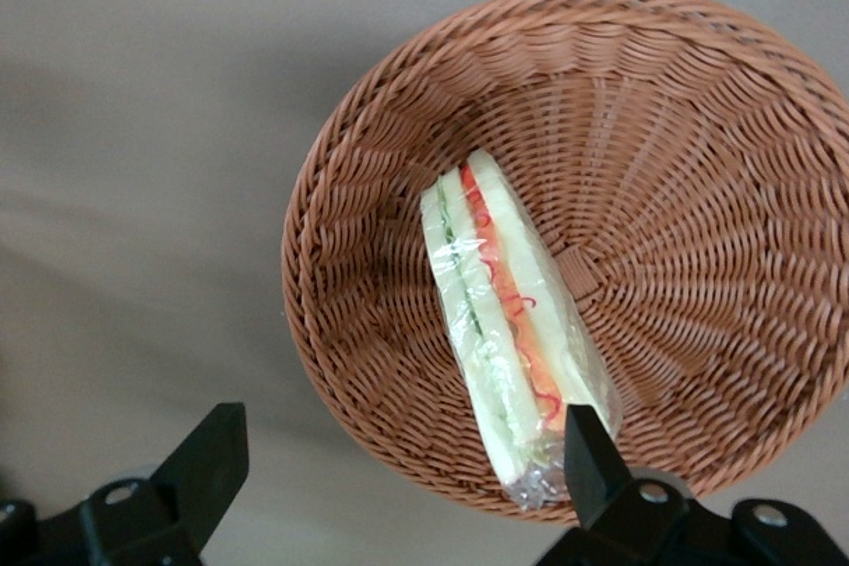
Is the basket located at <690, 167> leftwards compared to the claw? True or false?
false
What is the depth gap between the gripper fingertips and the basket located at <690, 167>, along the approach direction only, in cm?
about 13.1 centimeters
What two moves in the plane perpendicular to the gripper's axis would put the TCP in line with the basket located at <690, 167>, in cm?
right: 13.8 centimeters and up: 6.9 centimeters
